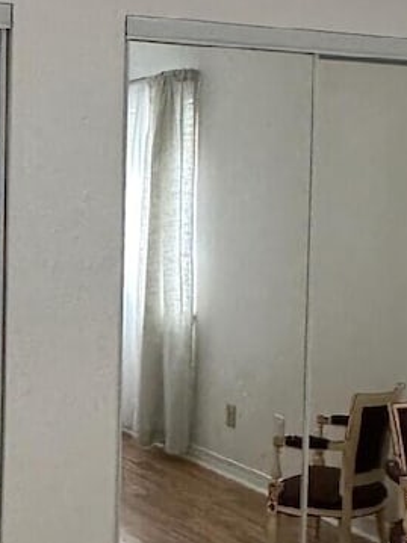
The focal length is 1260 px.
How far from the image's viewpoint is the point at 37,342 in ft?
13.1

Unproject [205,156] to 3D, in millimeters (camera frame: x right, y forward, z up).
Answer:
(3, 4377, 392)

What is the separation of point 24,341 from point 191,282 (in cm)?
70

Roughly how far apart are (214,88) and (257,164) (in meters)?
0.32

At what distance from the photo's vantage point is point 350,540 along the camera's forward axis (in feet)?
15.3

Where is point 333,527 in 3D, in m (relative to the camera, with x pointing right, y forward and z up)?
(0.48, 4.66, -0.94)

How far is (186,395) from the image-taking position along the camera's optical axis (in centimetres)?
443

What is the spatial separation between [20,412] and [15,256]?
497 mm

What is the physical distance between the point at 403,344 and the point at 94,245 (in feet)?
4.40

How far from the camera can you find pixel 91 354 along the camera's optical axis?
4.10m

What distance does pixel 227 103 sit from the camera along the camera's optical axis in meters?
4.39

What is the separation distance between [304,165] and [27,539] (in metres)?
1.63

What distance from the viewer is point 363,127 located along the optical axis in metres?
4.64

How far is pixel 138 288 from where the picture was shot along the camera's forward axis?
4.26 metres

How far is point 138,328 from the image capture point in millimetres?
4285

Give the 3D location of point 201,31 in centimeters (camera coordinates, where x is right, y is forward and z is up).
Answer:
(-1, 425, 79)

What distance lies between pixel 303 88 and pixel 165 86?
542mm

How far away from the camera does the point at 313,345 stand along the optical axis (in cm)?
456
